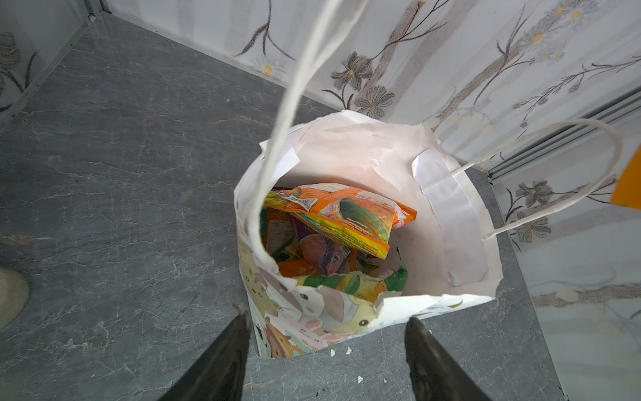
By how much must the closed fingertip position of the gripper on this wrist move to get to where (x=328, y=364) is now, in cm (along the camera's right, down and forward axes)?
(0.2, 18.5, 24.6)

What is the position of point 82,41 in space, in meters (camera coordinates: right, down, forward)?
(-0.398, -0.237, 0.362)

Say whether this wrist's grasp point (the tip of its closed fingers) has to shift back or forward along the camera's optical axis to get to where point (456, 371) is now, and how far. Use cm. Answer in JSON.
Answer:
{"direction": "back", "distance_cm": 2.8}

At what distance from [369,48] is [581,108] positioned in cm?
66.8

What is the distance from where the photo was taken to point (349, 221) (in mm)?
203

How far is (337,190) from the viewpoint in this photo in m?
0.242

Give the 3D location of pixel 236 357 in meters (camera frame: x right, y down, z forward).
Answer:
(-0.033, 0.054, 0.081)

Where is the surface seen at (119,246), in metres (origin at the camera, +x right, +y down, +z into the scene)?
(-0.266, 0.058, 0.285)

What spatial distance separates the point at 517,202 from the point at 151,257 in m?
1.048

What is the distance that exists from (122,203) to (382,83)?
22.56 inches

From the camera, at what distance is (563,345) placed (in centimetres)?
63.7

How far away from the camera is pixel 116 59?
14.78 inches

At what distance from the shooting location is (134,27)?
0.413 meters

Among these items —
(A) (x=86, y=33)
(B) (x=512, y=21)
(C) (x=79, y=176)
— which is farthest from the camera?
(B) (x=512, y=21)

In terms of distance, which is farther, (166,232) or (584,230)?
(584,230)

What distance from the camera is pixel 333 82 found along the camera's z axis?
0.566m

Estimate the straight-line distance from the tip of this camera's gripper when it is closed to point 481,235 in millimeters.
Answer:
195

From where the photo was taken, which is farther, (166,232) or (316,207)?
(166,232)

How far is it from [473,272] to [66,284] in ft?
1.442

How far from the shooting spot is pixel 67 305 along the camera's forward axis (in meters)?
0.247

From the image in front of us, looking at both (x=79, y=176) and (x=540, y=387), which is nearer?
(x=79, y=176)

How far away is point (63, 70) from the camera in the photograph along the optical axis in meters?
0.334

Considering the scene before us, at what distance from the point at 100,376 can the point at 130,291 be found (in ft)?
0.260

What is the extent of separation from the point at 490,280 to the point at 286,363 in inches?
10.91

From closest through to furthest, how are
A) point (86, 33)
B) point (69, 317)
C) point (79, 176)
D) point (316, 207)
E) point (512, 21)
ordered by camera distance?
point (316, 207) → point (69, 317) → point (79, 176) → point (86, 33) → point (512, 21)

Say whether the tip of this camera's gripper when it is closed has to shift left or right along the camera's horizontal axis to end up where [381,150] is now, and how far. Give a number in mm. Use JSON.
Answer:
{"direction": "right", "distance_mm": 59}

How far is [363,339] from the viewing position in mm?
379
